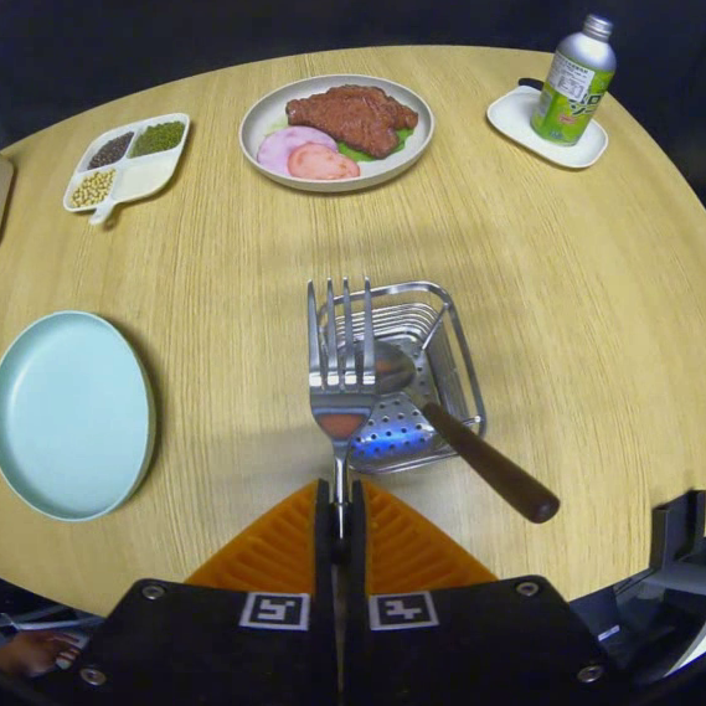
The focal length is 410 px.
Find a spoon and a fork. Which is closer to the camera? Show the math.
Spoon: pixel (521, 489), depth: about 8.8 cm
Fork: pixel (334, 396), depth: about 16.0 cm
Depths: 8.8 < 16.0
Closer: spoon
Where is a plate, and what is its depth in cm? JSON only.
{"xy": [68, 390], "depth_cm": 30.9}
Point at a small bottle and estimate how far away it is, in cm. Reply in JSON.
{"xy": [582, 71], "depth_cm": 26.3}
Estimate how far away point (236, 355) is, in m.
0.316
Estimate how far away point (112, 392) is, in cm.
30.4
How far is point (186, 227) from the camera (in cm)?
37.8
